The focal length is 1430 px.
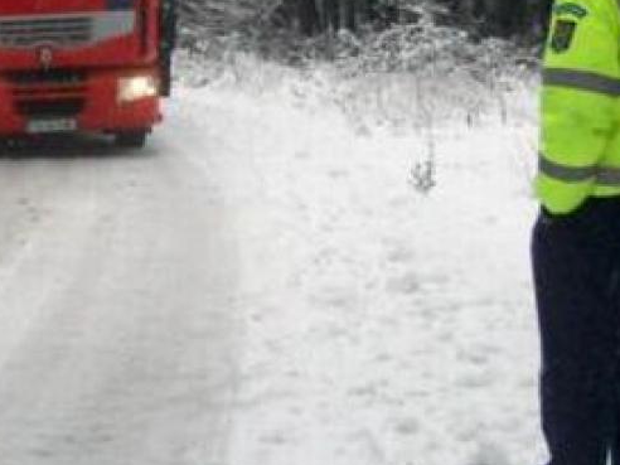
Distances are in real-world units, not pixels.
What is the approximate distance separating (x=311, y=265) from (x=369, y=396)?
3.14m

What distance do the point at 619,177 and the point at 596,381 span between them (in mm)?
631

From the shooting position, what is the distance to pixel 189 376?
7216mm

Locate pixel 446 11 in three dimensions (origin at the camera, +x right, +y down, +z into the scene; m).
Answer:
(2.63, -4.30, 28.47)

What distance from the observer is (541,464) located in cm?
555

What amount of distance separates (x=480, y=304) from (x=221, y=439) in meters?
2.46

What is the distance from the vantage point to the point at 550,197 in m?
4.35

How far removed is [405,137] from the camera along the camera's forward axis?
15721 millimetres

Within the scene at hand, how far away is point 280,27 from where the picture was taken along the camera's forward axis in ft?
125

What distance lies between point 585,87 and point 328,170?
31.7 feet

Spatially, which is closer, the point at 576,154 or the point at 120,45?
the point at 576,154

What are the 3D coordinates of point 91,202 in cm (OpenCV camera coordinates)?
(-200, -28, 1305)

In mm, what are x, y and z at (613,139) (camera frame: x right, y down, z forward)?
(887, -275, 4366)

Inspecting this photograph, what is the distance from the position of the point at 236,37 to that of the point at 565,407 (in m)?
30.3

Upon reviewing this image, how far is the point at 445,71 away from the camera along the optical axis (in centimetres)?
2143

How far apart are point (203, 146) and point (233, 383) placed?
407 inches

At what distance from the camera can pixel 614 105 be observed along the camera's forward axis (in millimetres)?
4303

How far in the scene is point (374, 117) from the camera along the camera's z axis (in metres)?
17.5

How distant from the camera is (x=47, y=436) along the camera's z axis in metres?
6.20
